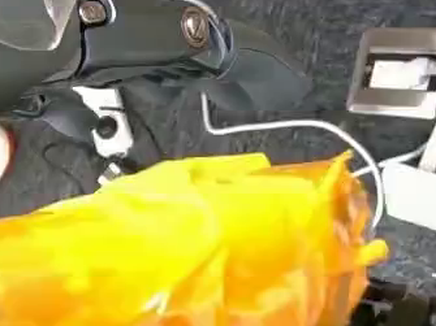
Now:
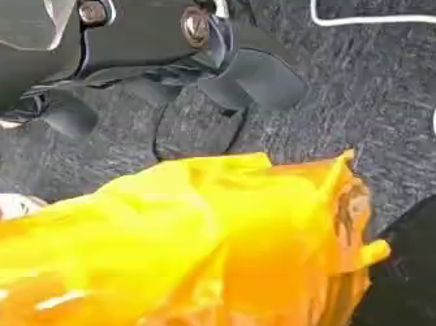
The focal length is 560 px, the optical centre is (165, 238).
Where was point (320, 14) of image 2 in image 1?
[214, 125]
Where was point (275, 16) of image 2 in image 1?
[173, 128]
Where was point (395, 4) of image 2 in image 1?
[278, 111]
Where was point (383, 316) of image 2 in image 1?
out of view
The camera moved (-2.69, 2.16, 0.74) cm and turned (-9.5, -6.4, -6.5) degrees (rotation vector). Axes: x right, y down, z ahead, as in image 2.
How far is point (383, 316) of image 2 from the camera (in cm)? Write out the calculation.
Match in image 1: out of view, so can't triangulate
Estimated depth ~ 16.0 cm
